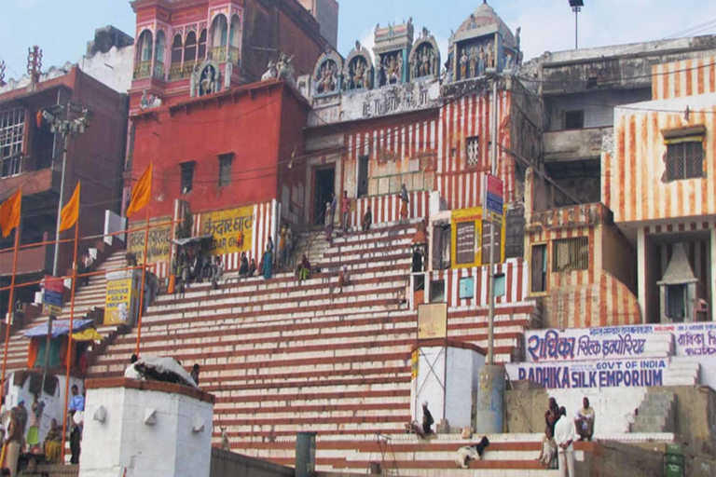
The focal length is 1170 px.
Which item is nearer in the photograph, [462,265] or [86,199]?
[462,265]

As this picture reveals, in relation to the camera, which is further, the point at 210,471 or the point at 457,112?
the point at 457,112

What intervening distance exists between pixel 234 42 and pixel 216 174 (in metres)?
9.03

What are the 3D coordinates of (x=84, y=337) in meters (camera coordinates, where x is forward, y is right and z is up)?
(32.94, -7.68, -2.79)

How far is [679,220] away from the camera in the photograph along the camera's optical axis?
2866cm

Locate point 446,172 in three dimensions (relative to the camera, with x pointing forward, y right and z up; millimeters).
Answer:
(36688, 2753, 2054)

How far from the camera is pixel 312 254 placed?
120 feet

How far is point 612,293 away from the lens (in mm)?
28391

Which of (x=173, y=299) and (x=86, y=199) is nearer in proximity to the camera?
(x=173, y=299)

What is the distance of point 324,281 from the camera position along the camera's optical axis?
33.6 m

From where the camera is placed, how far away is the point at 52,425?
2275 cm

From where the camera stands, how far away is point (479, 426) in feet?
73.8

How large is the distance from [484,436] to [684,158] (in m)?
11.9

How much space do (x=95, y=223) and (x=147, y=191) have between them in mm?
17834

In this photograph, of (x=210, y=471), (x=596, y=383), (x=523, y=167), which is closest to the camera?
(x=210, y=471)

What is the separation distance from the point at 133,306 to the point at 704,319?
17289 mm

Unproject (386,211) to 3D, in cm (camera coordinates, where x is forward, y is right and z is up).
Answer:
(3788, 92, 89)

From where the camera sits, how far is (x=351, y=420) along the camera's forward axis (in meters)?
26.3

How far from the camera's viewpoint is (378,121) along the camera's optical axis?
129 ft

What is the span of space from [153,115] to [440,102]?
11.4 m

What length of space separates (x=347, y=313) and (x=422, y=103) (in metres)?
9.70

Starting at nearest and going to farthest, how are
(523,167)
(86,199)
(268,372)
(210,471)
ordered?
(210,471) → (268,372) → (523,167) → (86,199)

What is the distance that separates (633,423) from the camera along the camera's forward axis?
2238 cm
